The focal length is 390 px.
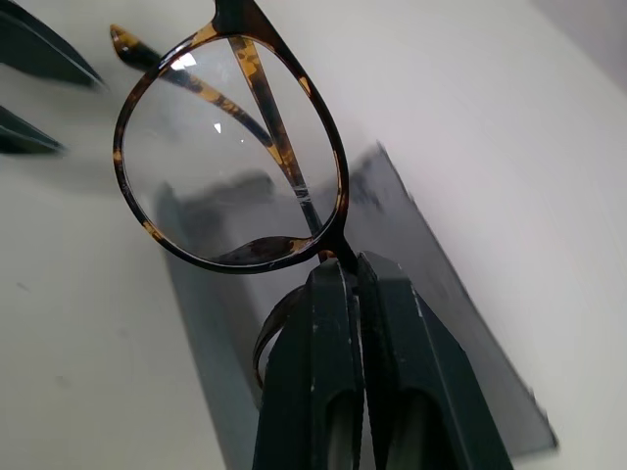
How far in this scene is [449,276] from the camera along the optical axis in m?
0.198

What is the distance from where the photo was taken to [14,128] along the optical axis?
0.142m

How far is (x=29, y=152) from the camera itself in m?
0.144

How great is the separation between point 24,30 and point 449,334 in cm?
19.2

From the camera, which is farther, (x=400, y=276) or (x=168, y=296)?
(x=168, y=296)

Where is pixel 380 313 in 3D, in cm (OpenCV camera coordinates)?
(1.3, 1.4, 7.0)

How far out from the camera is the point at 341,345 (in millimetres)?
63

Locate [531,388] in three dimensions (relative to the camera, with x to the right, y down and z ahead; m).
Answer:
(0.100, 0.070, 0.173)

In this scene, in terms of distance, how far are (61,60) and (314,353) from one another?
0.166 m

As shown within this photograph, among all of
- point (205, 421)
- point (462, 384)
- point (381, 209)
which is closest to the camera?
point (462, 384)

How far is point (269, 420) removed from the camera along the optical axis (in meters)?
0.057

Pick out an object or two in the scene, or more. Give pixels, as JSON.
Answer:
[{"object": "glasses", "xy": [230, 158]}]

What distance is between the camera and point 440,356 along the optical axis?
6.3 centimetres

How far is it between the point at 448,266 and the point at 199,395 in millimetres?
134

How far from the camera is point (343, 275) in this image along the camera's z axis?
0.264 ft

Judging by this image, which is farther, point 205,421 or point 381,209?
point 381,209

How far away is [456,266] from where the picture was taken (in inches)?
7.91
